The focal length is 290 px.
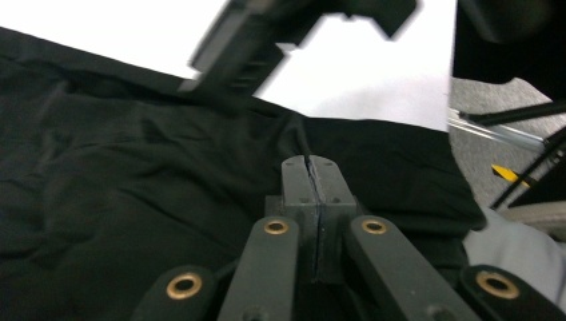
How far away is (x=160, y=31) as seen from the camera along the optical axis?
0.21 meters

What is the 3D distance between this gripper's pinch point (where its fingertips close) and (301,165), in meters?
0.007

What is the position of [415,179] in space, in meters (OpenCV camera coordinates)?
(0.076, 0.011, 0.164)

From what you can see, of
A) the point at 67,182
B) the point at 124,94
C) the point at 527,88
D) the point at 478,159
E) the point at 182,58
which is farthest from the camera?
the point at 527,88

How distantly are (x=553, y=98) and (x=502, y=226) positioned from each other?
1317mm

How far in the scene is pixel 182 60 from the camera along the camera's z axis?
199 millimetres

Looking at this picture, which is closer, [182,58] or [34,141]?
[34,141]

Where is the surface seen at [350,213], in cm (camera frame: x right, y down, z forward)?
(1.9, 1.5, 8.2)

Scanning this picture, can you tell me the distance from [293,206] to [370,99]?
144 millimetres

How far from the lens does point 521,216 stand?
24.6cm

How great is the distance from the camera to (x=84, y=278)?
0.390ft

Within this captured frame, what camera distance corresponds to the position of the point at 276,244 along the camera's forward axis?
0.07m

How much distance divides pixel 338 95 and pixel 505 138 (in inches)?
49.87

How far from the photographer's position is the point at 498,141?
1.15 metres

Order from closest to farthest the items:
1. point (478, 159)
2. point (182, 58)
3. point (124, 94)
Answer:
point (124, 94), point (182, 58), point (478, 159)

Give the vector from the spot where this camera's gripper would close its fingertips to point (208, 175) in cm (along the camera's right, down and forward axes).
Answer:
(-4.7, 0.0, 3.6)

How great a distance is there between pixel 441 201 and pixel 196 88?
13.8 cm

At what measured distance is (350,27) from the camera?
24.6 centimetres

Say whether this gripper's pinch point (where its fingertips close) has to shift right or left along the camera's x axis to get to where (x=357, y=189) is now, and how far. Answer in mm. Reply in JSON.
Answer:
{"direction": "right", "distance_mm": 31}

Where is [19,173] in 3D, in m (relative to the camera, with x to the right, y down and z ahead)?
(-0.127, 0.006, 0.138)

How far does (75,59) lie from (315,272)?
180 mm

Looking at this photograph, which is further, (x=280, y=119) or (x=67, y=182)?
(x=280, y=119)

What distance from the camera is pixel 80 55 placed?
17.0 cm

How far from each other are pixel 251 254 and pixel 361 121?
0.14 metres

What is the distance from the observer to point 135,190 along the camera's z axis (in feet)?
0.47

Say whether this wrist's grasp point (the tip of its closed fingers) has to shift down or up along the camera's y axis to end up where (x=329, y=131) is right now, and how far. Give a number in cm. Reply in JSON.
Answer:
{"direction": "up", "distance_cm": 2.5}

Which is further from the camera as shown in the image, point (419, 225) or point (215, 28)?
point (419, 225)
